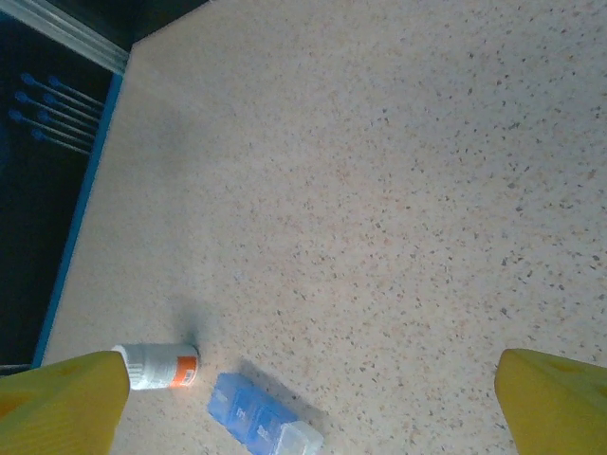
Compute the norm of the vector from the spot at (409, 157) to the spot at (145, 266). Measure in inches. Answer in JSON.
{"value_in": 15.2}
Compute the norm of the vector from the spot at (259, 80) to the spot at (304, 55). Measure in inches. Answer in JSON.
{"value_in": 2.8}
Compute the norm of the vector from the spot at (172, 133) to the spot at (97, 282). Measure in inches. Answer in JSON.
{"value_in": 10.6}
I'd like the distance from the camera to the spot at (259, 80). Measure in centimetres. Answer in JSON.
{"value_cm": 45.5}
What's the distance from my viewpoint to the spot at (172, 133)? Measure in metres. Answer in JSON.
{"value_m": 0.558}
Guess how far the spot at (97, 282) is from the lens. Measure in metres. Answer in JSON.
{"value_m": 0.591}
